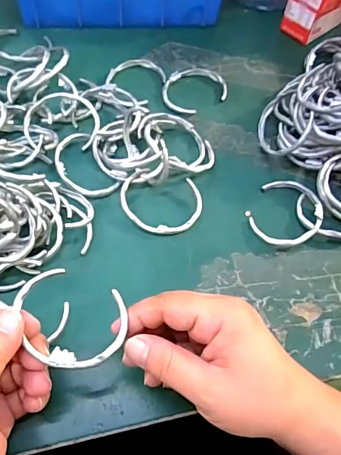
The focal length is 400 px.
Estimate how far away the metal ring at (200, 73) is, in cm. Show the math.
Endpoints: (161, 91), (227, 91)
True size ≈ 6.7 cm
Size in the image = 227 − 161 = 66 px
Distance from the camera = focal length × true size ÷ size in the image = 400 × 6.7 ÷ 66 = 40.6 cm
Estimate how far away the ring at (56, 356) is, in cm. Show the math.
Endpoints: (12, 308), (126, 309)
True size ≈ 6.5 cm
Size in the image = √((126 − 12)² + (309 − 308)²) = 114 px
Distance from the camera = focal length × true size ÷ size in the image = 400 × 6.5 ÷ 114 = 22.8 cm
